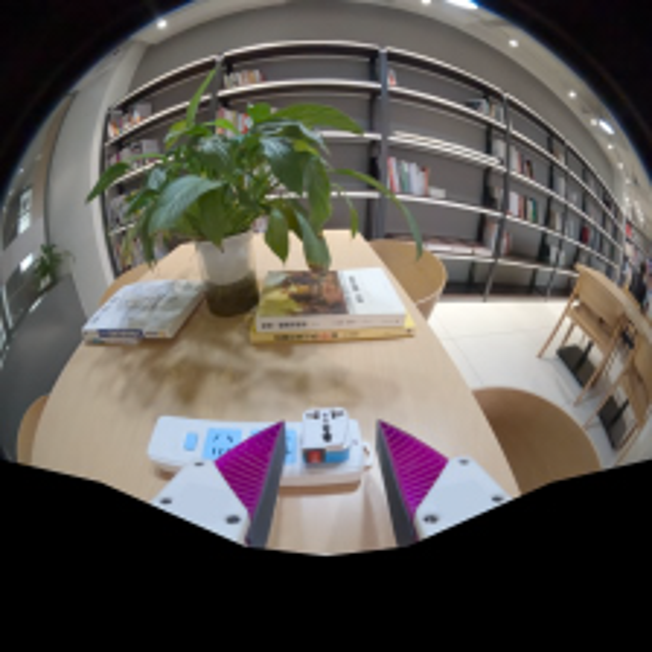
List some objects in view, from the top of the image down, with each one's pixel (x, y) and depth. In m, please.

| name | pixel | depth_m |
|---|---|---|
| wooden table | [368, 260] | 0.615 |
| wooden chair | [132, 275] | 0.666 |
| wooden chair | [423, 280] | 0.734 |
| white paperback book | [292, 301] | 0.361 |
| white paperback book | [152, 307] | 0.377 |
| yellow book | [371, 333] | 0.348 |
| white power strip | [176, 440] | 0.183 |

